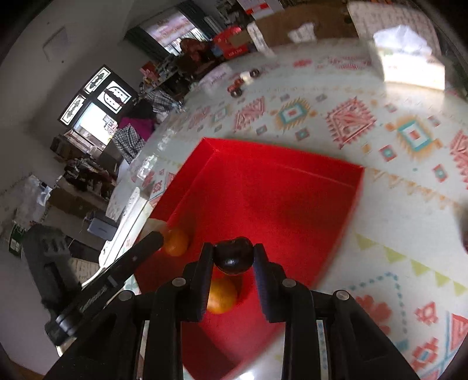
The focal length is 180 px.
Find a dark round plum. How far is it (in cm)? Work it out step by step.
Location: (233, 254)
Opposite edges: (234, 238), (234, 275)
Span in pixels = 275 − 238 = 37 px
Actual span ≈ 2.5 cm
Distance from the camera = focal length × actual span / span in pixels = 180 × 2.5 / 37 = 12.2 cm
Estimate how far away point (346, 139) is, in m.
0.163
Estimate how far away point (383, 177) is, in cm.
12.3
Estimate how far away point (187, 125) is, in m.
0.438
